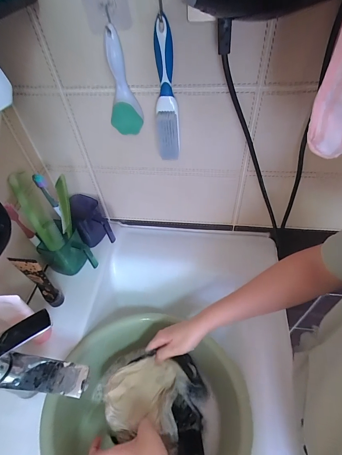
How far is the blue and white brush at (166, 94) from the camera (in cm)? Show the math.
Opposite edges: (161, 6), (165, 160)
Actual span across the line of sight ≈ 22.2 cm
Span in the image = √((165 − 161)² + (160 − 6)²) = 154 px
Focal length ≈ 260 px
Distance = focal length × actual span / span in the image = 260 × 22.2 / 154 = 37.5 cm
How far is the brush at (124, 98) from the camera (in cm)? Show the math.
Opposite edges: (112, 24), (122, 134)
Actual span across the line of sight ≈ 16.1 cm
Span in the image = √((122 − 112)² + (134 − 24)²) = 110 px
Distance = focal length × actual span / span in the image = 260 × 16.1 / 110 = 38.1 cm
